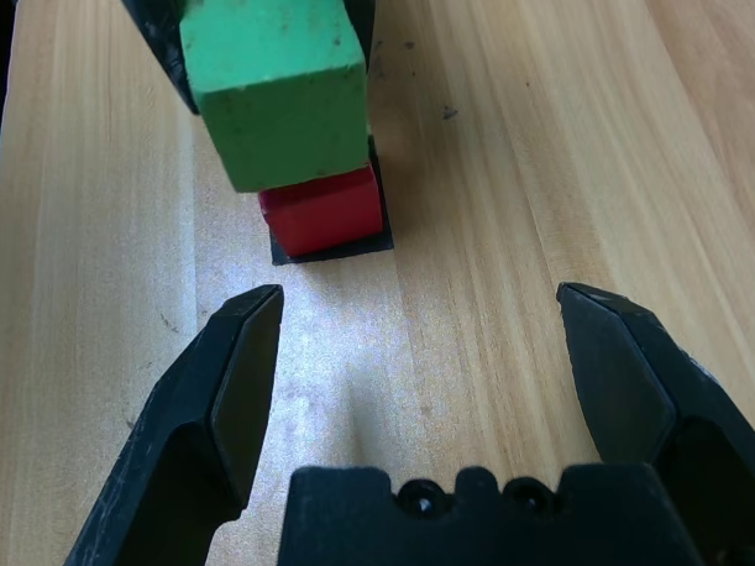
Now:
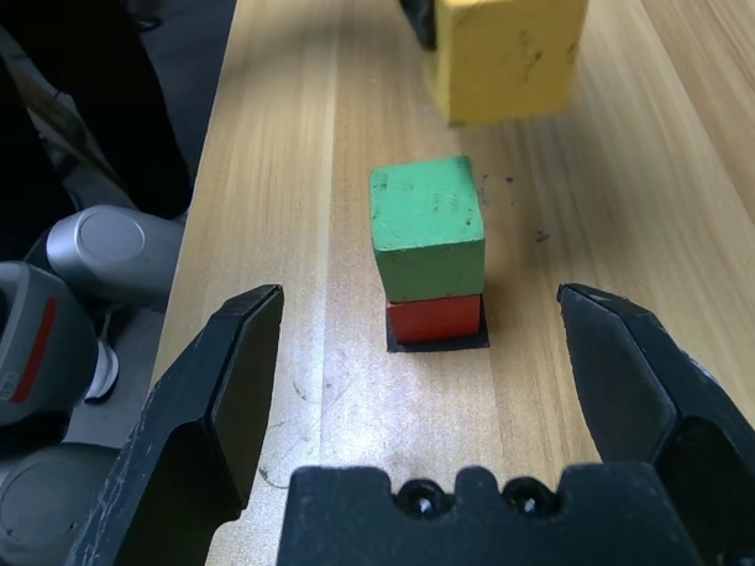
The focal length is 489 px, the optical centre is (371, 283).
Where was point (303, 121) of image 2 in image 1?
out of view
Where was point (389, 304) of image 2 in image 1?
[267, 207]
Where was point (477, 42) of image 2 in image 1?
out of view
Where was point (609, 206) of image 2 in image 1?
[525, 71]
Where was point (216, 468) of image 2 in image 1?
on the gripper
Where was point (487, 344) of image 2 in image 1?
[391, 244]
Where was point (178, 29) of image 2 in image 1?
out of view
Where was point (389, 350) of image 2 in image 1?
[275, 262]
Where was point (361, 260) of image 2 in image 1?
hidden
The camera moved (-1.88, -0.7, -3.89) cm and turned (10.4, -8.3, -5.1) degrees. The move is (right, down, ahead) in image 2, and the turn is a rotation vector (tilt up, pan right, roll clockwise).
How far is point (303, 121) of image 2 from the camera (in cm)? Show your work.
Same point in image 1: out of view, so can't triangulate
Depth by eye ≈ 32.6 cm
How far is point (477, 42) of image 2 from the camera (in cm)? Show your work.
Same point in image 1: out of view, so can't triangulate
Depth by eye ≈ 14.2 cm
